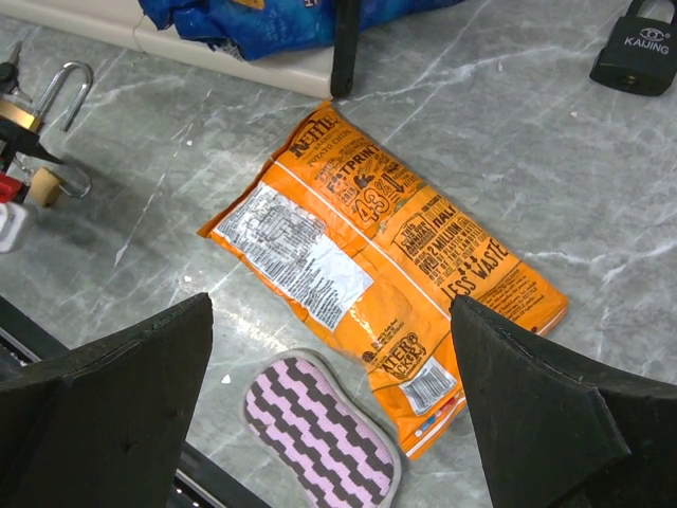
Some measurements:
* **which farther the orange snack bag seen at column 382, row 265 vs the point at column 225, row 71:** The point at column 225, row 71
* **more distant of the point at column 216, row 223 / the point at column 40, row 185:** The point at column 40, row 185
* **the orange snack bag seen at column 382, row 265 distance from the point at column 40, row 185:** 15.7 inches
